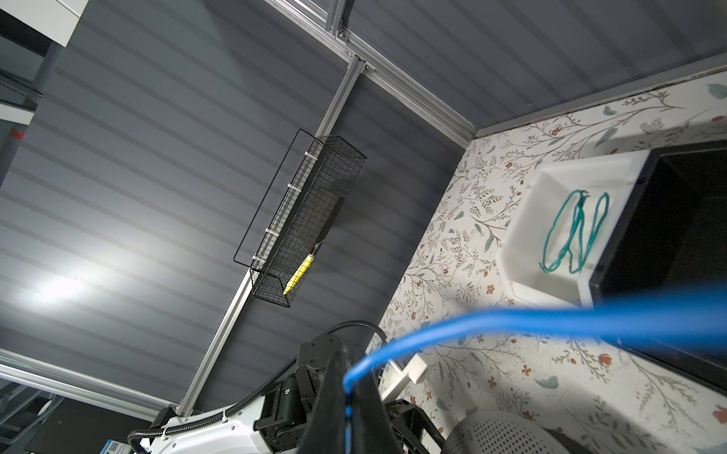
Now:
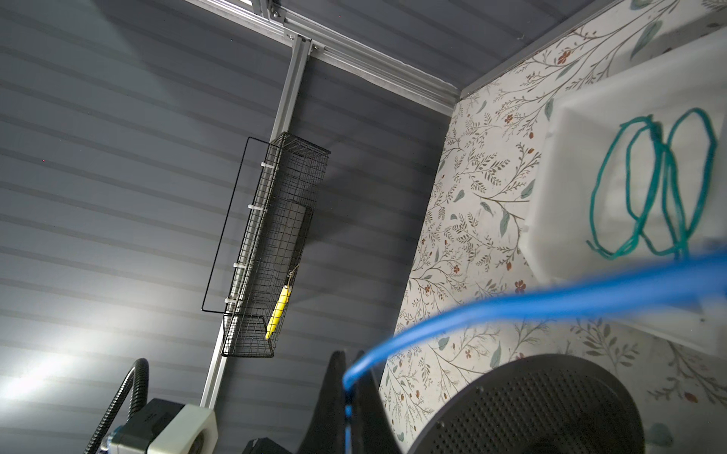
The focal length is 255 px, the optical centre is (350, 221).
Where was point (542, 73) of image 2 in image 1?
[539, 138]
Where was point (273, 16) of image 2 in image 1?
[339, 35]
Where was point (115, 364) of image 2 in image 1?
[152, 289]
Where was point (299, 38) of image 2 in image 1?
[356, 57]
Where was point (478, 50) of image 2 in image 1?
[497, 104]
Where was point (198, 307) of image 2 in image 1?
[229, 258]
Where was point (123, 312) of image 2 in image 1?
[167, 248]
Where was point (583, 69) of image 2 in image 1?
[566, 144]
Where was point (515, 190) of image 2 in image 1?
[502, 220]
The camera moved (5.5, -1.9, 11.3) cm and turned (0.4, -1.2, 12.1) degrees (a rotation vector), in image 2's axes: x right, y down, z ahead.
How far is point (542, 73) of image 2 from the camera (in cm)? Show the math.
Same point in image 1: (539, 138)
Lens distortion: small, but non-square pixels can throw off triangulation
Depth by eye ≈ 37.4 cm
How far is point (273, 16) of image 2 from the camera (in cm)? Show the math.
Same point in image 1: (339, 35)
Lens distortion: small, but non-square pixels can throw off triangulation
Depth by eye ≈ 52.7 cm
